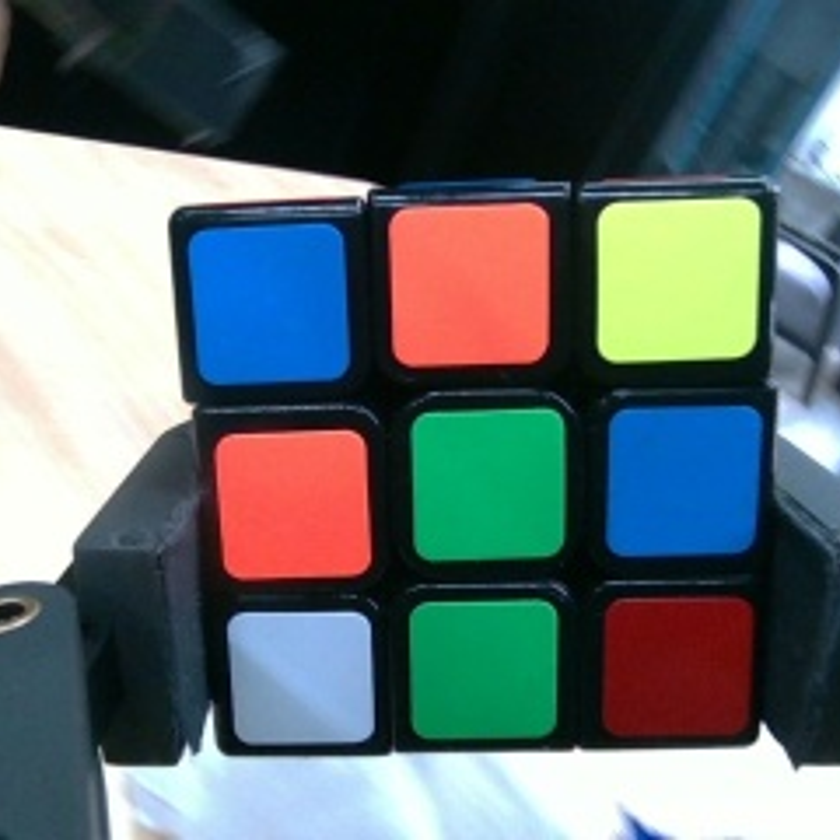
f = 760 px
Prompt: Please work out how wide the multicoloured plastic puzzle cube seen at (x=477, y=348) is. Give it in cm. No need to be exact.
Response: about 6 cm

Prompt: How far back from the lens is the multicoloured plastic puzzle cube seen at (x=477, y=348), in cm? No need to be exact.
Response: about 8 cm

